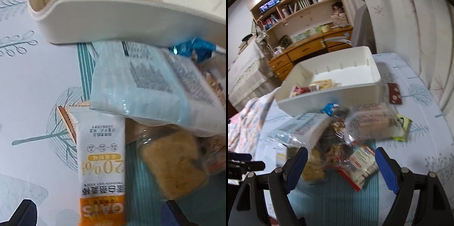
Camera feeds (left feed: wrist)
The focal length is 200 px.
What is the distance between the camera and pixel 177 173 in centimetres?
19.2

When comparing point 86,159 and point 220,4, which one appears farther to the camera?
point 220,4

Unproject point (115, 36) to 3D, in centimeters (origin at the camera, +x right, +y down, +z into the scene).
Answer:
(0.4, -9.4, 23.4)

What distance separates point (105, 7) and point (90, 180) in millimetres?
164

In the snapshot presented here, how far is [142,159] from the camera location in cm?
21.8

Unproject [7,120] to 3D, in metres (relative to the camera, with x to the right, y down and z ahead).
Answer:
(-0.116, 0.005, 0.203)

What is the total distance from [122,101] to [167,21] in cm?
12.9

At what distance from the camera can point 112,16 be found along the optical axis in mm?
194

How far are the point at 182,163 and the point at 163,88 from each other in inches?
3.45

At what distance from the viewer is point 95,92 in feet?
0.453

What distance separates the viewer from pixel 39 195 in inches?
7.36

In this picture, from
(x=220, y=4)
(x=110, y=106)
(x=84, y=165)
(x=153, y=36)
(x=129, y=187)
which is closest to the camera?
(x=110, y=106)

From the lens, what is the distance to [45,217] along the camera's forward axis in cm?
18.1

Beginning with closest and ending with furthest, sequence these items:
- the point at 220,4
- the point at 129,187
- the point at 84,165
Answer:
the point at 84,165, the point at 129,187, the point at 220,4

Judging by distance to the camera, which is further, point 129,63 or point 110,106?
point 129,63

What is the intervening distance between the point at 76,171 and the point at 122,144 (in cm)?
6.2

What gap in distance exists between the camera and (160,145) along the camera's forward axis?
0.652 feet

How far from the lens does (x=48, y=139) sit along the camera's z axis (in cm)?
20.6

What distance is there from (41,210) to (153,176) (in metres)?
0.124

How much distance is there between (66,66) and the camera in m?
0.233

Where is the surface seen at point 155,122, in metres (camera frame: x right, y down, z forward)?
(0.031, 0.006, 0.145)

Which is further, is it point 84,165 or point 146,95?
point 84,165

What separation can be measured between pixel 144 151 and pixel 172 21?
0.147m
